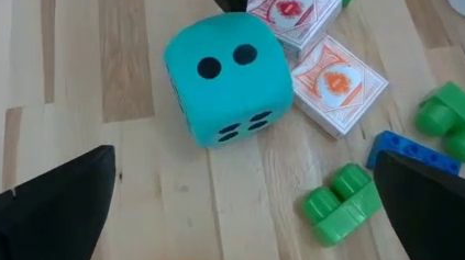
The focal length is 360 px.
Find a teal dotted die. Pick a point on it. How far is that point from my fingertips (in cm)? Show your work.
Where the fingertips would meet: pixel (248, 162), depth ≈ 10.9 cm
Teal dotted die: pixel (224, 55), depth ≈ 25.3 cm
Ahead = object depth - fingertip depth = 25.3 - 10.9 = 14.4 cm
Right of the fingertips ≈ -0.3 cm
Down from the fingertips ≈ -5.1 cm
Straight-line distance = sqrt(ahead^2 + right^2 + down^2) = sqrt(14.4^2 + (-0.3)^2 + (-5.1)^2) = 15.3 cm
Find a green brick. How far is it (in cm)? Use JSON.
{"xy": [453, 117], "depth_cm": 29.4}
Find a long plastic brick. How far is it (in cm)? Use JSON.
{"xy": [390, 142], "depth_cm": 29.1}
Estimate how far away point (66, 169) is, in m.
0.09
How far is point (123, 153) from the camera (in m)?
0.31
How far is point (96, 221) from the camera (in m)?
0.09
